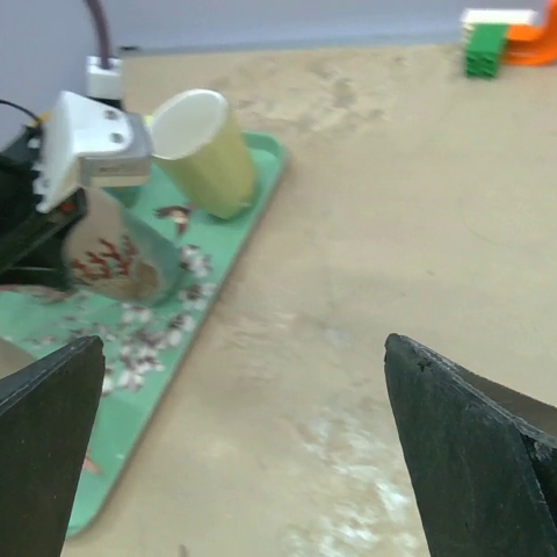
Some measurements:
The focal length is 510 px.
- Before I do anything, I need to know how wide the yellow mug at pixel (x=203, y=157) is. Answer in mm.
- Approximately 78 mm.
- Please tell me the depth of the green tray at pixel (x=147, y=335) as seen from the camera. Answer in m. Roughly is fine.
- Approximately 0.50 m.
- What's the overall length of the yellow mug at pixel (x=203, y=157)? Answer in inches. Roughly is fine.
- Approximately 5 in.
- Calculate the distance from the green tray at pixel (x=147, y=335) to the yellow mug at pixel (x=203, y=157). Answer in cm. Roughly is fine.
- Approximately 18 cm.
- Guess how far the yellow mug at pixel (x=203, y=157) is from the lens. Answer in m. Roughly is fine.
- Approximately 0.44 m.
